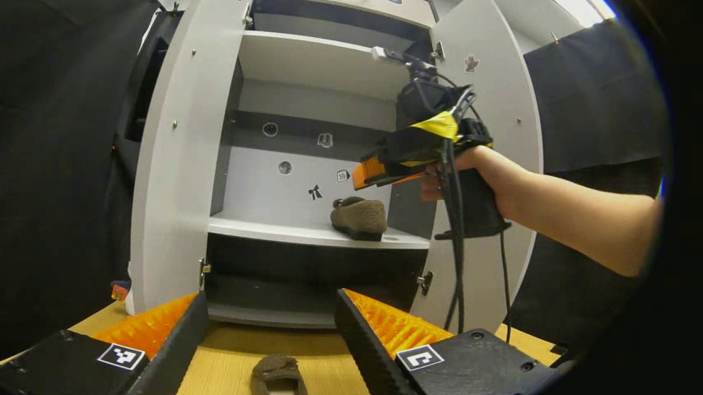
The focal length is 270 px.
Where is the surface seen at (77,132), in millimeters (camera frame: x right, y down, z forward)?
(-917, -246, 504)

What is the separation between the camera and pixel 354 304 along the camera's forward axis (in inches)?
5.41

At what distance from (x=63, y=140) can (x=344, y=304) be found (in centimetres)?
100.6

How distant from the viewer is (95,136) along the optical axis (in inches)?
23.50

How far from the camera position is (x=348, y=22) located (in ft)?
1.690

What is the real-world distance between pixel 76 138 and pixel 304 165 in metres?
0.829

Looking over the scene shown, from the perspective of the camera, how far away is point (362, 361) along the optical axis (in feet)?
0.338

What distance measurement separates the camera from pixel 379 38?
1.915 feet

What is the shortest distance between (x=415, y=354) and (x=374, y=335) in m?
0.028

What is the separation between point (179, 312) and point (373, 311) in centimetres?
10.3

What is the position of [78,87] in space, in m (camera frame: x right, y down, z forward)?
(-0.905, -0.430, 0.451)

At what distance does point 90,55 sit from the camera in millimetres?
449

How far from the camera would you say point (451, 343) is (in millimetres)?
84

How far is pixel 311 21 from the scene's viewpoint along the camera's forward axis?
1.672 feet

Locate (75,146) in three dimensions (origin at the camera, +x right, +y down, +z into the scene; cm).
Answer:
(-92.2, -18.4, 50.7)

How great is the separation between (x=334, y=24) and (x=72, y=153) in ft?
3.194

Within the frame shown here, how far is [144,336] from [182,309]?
4.0 centimetres

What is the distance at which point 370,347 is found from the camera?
0.099m
